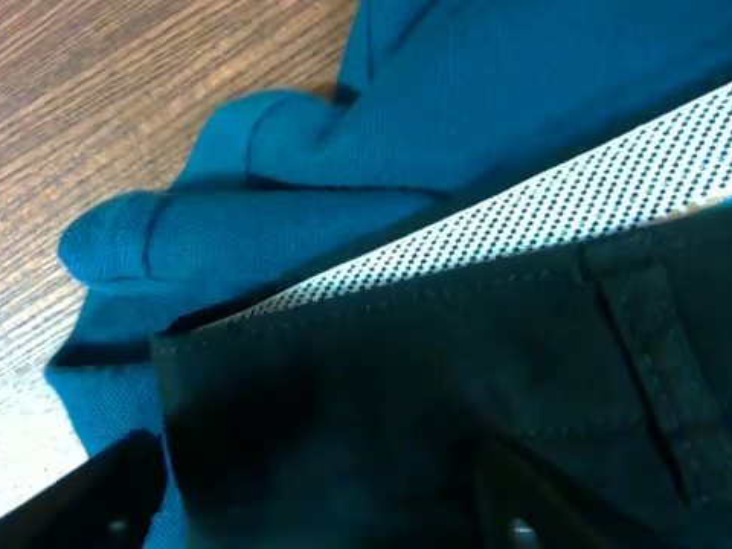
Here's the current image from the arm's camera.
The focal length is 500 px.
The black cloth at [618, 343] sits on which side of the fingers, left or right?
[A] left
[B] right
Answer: B
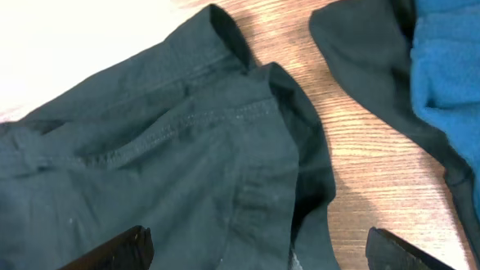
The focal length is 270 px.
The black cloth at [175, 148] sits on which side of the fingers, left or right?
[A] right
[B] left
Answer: B
